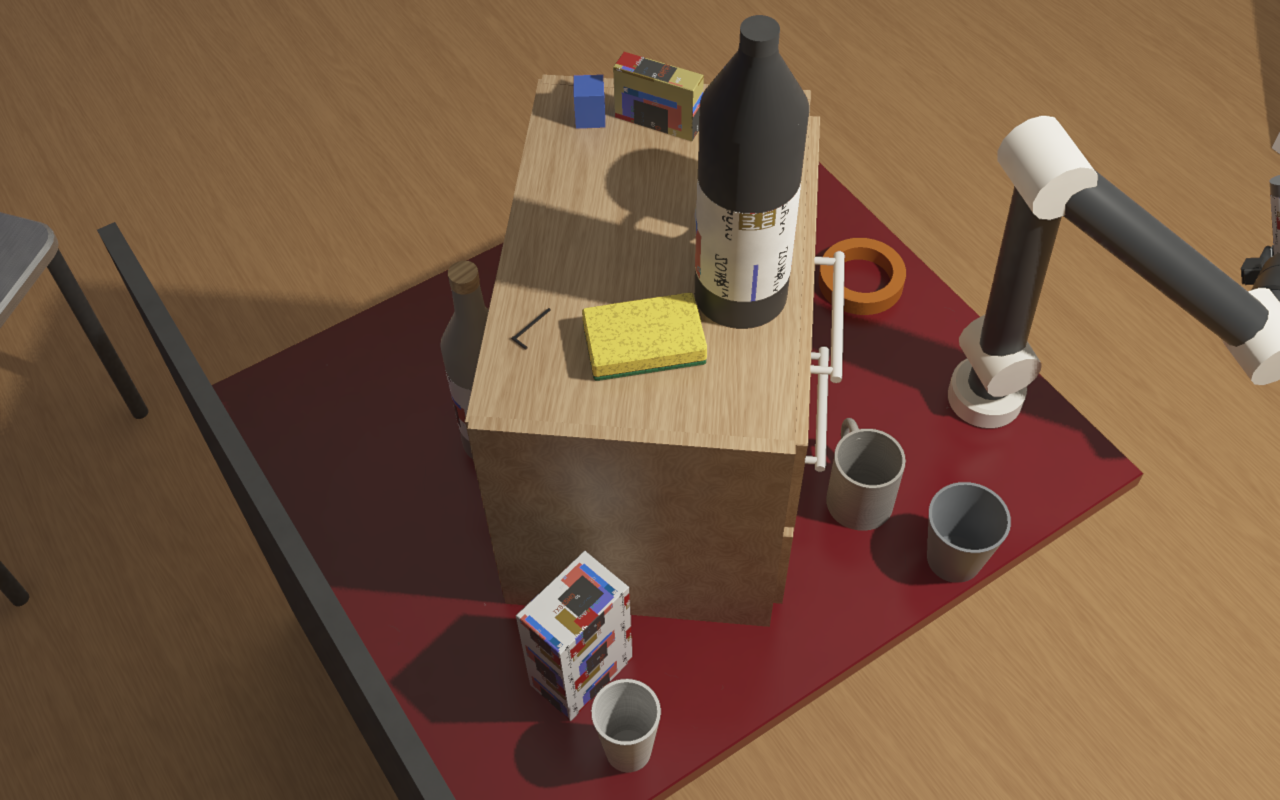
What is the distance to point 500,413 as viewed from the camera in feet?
3.893

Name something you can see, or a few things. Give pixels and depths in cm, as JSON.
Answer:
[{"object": "bottle", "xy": [749, 181], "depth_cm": 107.9}, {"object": "box", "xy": [576, 634], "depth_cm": 125.6}]

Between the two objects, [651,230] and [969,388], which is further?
[969,388]

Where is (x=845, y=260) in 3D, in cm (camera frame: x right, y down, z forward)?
(26.5, -18.0, 172.9)

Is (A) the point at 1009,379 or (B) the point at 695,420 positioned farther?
(A) the point at 1009,379

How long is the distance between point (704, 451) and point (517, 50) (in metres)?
1.928

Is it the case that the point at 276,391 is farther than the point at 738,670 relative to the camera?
Yes

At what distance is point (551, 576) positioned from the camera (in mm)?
1394

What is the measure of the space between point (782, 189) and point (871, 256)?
0.652 meters

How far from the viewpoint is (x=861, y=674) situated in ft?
6.754

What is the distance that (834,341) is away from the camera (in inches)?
52.48

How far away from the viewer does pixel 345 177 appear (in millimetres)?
2683

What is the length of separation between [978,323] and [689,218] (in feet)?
1.322

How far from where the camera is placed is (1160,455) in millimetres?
2278

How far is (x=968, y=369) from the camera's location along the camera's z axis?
158.7 cm

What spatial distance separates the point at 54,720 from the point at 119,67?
4.882 feet

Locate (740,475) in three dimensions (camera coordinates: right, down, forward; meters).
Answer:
(0.090, 0.067, 1.194)

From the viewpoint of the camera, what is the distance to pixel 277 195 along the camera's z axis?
2.657 m
